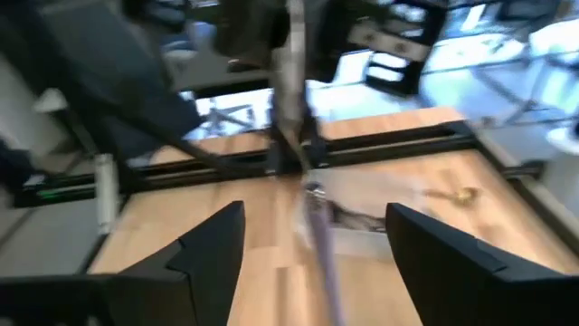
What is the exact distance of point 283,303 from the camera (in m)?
0.399

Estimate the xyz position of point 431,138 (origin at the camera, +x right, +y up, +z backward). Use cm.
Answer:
(29.5, 5.3, -63.0)

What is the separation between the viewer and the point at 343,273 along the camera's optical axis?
16.67 inches

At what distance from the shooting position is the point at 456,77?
107.53 inches

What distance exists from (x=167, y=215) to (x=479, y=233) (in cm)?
54.0

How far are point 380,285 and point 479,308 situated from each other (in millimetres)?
375

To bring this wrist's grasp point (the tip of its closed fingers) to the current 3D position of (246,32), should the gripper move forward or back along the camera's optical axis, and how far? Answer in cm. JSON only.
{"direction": "forward", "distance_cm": 4.7}

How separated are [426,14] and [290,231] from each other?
390 mm

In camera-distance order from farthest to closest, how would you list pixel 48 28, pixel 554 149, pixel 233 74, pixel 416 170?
1. pixel 554 149
2. pixel 233 74
3. pixel 416 170
4. pixel 48 28

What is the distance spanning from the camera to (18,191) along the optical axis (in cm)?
62.5

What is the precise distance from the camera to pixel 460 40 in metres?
3.036

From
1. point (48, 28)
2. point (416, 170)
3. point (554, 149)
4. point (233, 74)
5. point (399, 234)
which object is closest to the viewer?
point (399, 234)

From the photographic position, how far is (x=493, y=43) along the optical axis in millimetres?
2896

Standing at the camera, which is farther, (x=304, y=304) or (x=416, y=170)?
(x=416, y=170)

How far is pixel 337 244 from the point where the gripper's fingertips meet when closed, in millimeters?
348

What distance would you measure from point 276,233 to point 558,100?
8.941 feet

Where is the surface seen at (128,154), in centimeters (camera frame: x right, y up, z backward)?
(-34.3, 1.7, -59.9)

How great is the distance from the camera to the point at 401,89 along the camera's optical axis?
0.193m

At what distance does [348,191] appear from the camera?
53.1cm

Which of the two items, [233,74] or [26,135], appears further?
[26,135]

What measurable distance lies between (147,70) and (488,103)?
2.526 m

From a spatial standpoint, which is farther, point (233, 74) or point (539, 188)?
point (233, 74)

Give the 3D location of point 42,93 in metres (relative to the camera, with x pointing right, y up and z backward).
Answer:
(-2.040, 0.557, -2.342)

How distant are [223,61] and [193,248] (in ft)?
3.598

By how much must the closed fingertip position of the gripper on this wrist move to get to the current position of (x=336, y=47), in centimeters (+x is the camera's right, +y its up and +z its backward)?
(1.3, 8.5, -6.0)

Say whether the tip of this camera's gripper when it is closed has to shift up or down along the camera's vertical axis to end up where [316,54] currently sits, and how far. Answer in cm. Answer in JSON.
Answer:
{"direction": "up", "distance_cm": 8.2}

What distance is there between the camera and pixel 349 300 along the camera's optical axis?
391 millimetres
